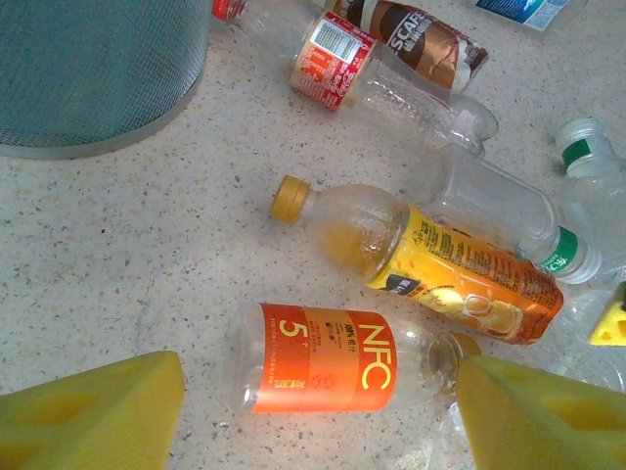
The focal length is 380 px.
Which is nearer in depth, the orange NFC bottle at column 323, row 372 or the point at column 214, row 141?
The orange NFC bottle at column 323, row 372.
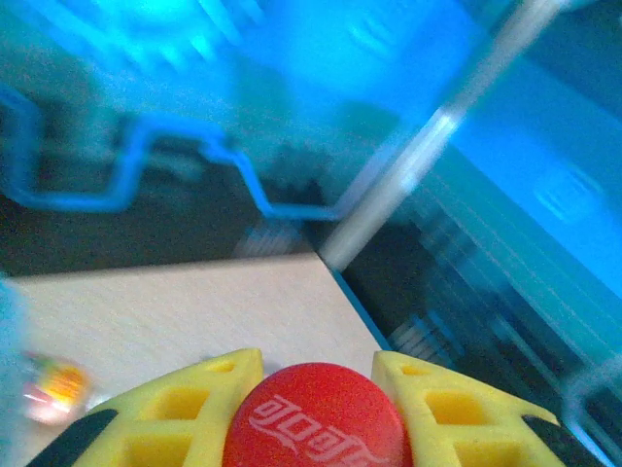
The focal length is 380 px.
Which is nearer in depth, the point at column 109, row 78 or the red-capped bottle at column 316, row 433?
The red-capped bottle at column 316, row 433.
